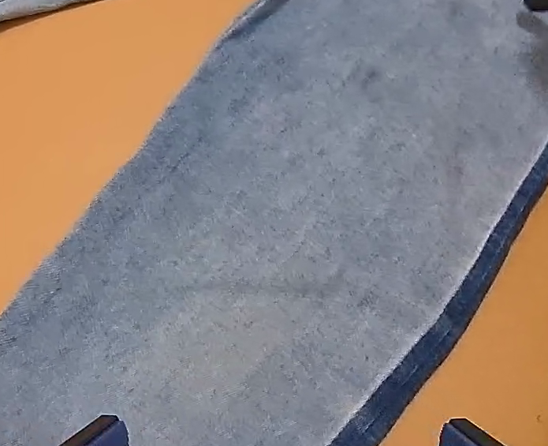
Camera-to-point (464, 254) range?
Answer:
10.1 in
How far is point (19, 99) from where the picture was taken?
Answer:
10.0 in
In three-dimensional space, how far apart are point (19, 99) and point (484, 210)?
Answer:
9.0 in
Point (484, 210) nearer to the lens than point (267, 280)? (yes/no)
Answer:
no
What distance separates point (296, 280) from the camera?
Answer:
9.3 in
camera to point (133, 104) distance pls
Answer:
10.4 in
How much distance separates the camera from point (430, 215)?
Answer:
10.3 in
